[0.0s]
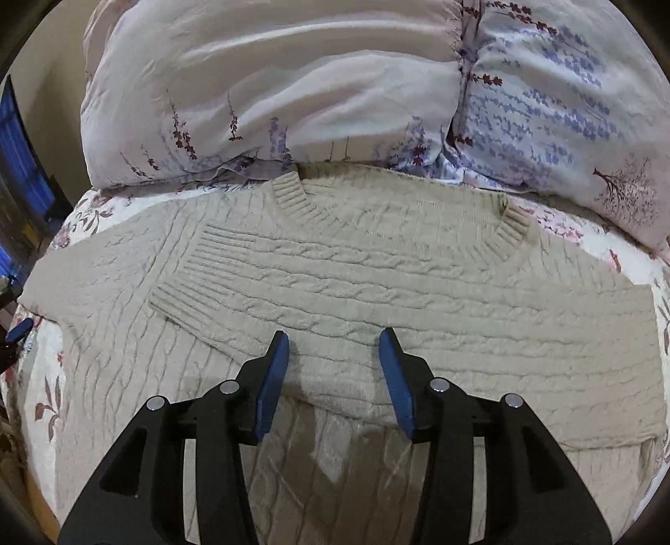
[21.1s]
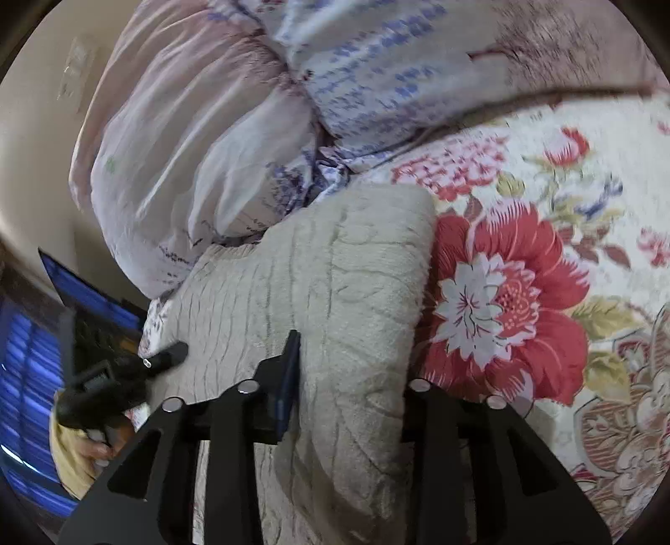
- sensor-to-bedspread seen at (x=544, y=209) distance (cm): 10
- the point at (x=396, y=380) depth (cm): 8
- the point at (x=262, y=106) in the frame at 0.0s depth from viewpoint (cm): 16
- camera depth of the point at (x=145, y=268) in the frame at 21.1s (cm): 34
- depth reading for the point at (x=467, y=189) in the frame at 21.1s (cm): 14
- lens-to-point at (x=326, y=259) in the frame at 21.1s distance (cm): 13
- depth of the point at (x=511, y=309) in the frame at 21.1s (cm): 10
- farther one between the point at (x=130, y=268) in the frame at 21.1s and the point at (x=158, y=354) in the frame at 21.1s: point at (x=130, y=268) in the frame at 21.1s
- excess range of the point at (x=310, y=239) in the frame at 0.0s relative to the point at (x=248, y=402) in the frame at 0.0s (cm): 10
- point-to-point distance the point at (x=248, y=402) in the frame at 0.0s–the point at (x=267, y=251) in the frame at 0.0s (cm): 11
